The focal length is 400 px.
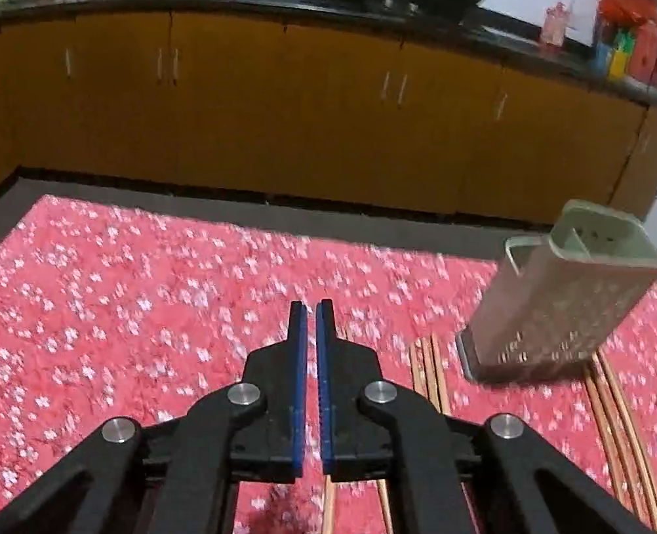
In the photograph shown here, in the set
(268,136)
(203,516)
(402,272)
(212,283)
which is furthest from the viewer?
(268,136)

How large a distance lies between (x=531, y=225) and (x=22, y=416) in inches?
74.12

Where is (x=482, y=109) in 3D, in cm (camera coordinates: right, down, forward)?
(55.7, -54.3, 128.6)

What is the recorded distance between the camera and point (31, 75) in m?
1.08

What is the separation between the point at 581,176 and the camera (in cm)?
148.0

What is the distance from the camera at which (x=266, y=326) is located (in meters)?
0.32

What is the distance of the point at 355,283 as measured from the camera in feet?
1.23

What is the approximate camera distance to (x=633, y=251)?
0.876 ft

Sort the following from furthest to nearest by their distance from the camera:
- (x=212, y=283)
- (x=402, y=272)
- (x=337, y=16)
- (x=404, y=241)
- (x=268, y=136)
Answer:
(x=404, y=241) → (x=268, y=136) → (x=337, y=16) → (x=402, y=272) → (x=212, y=283)

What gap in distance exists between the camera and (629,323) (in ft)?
1.28

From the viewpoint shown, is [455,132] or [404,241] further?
[404,241]

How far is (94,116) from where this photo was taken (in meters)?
1.23

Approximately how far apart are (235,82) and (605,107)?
144.7 cm

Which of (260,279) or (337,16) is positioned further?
(337,16)

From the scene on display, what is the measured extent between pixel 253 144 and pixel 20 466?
130.3 centimetres

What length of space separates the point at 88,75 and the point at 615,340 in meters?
1.57

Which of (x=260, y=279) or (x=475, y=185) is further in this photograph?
(x=475, y=185)

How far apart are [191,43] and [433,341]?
3.926 ft

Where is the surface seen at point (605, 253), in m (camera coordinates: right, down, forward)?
(0.235, -0.003, 0.285)

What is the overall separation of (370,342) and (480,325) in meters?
0.09

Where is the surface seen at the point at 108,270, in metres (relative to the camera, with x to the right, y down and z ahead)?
(-0.197, 0.008, 0.327)

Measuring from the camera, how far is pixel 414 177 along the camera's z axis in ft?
4.82

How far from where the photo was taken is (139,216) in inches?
15.21
